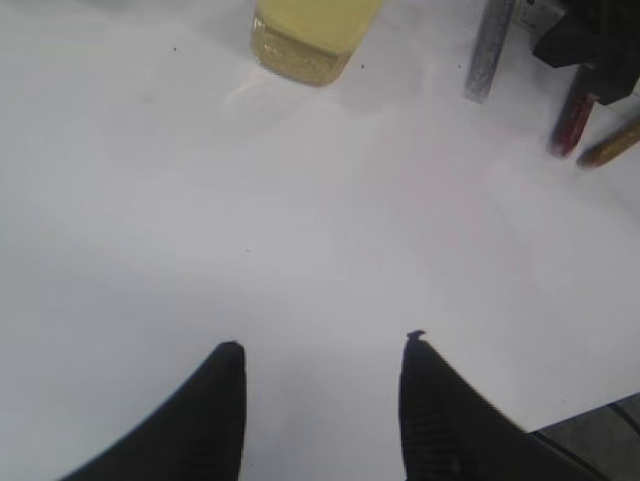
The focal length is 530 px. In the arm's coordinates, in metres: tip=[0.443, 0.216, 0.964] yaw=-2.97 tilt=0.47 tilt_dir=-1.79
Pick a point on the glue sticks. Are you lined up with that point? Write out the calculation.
Glue sticks: pixel (570, 114)
Spot straight below the gripper: (257, 313)
Error right in the picture ≈ 0.207 m
Error up in the picture ≈ 0.131 m
Picture right, in the arm's axes = (cos(yaw), sin(yaw)) = (cos(-2.97), sin(-2.97)) = (-0.985, -0.171)
Picture up, in the arm's axes = (-sin(yaw), cos(yaw)) = (0.171, -0.985)
Move = error right · picture right + error up · picture up = 0.207 · (-0.985, -0.171) + 0.131 · (0.171, -0.985) = (-0.181, -0.164) m
Goal = tip + move = (0.443, 0.216) + (-0.181, -0.164) = (0.262, 0.052) m
Distance to move = √((-0.181)² + (-0.164)²) = 0.244 m
Lined up (within 0.02 m)? 0.244 ≥ 0.02, so no
